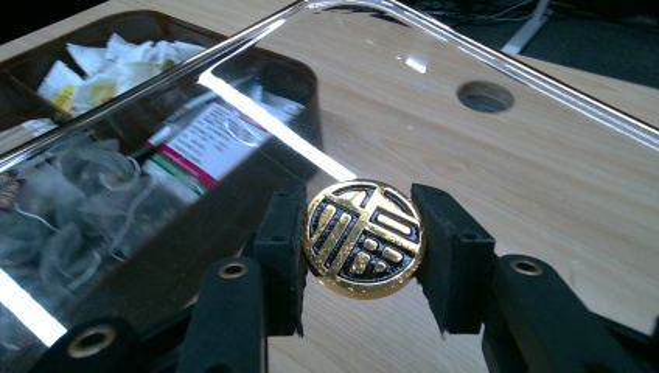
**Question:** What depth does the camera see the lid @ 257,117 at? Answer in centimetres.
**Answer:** 22.4 centimetres or so.

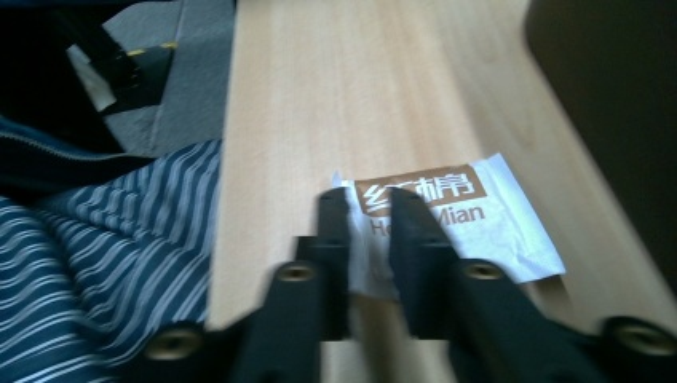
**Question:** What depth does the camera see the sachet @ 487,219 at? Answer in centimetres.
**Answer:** 11.7 centimetres or so.

